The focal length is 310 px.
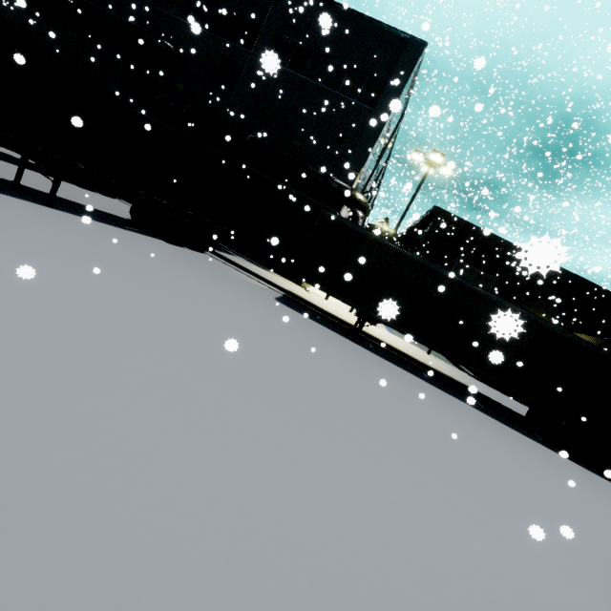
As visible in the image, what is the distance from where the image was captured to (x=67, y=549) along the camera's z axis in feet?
5.87

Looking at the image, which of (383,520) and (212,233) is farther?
(212,233)

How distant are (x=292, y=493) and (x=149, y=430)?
5.03 feet

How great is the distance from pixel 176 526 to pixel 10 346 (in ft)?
8.12

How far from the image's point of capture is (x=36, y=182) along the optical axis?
10.9 metres

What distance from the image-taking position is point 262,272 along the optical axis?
1600 centimetres

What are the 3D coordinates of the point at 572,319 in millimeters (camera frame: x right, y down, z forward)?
(22573, 1171, 25844)

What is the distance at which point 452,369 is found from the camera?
16.9 metres

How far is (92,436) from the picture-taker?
2.55 m

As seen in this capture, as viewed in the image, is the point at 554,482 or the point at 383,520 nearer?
the point at 383,520

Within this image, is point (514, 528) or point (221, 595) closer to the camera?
point (221, 595)

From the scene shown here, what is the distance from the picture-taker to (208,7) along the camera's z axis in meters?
18.3

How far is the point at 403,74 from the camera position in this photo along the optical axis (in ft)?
55.3

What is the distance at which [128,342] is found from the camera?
415 cm

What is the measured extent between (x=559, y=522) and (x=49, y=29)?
3363cm

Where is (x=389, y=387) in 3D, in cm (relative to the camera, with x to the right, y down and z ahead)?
(231, 226, 845)

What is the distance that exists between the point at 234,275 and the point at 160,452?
1062 centimetres

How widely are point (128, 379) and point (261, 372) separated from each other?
2.25m

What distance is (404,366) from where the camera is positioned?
1254 cm

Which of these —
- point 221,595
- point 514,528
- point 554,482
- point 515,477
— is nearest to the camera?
point 221,595

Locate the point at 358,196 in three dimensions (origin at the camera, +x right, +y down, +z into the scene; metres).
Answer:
(2.95, -6.08, 17.00)

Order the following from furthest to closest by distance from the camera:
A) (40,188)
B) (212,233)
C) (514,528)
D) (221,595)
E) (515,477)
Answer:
(212,233)
(40,188)
(515,477)
(514,528)
(221,595)

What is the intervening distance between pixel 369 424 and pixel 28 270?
17.7 ft
